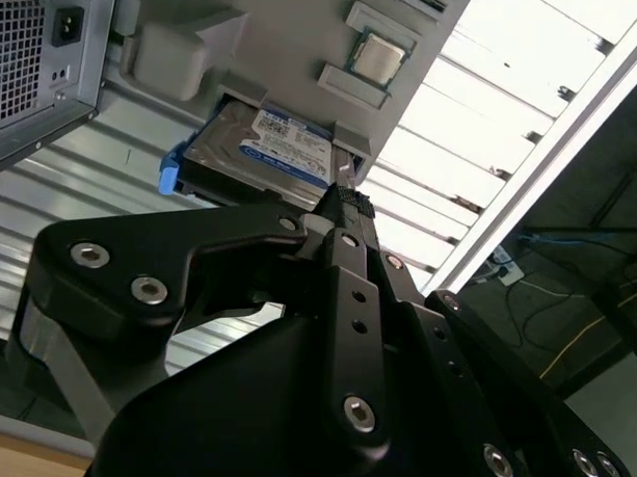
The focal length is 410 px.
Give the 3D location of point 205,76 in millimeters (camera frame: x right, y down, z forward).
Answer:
(-91, -131, 329)

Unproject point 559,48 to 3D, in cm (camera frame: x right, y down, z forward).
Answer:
(18.7, -14.8, 31.5)

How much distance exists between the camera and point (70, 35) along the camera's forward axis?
0.946 feet

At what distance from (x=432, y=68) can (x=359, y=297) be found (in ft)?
0.940

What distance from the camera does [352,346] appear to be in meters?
0.077

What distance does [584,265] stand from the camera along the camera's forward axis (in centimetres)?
138.5

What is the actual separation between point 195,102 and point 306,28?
110mm

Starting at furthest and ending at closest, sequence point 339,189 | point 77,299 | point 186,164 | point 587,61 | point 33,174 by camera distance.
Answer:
point 33,174, point 587,61, point 186,164, point 339,189, point 77,299

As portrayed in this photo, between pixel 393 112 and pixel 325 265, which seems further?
pixel 393 112

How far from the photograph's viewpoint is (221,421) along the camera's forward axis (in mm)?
61

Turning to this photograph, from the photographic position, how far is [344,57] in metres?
0.316

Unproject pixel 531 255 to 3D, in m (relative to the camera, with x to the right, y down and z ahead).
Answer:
(0.714, 0.056, 1.375)

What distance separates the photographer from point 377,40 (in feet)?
0.976

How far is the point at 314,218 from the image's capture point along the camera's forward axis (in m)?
0.136

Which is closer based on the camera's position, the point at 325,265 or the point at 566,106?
the point at 325,265

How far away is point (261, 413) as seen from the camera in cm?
6.5

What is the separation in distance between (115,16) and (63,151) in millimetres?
137

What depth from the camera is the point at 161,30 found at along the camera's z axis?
187 millimetres

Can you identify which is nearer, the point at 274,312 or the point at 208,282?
the point at 208,282

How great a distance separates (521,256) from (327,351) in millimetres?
1475

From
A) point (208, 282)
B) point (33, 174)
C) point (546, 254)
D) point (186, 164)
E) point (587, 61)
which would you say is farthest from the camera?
point (546, 254)

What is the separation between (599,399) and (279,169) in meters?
1.932

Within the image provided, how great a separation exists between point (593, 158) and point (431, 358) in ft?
4.536
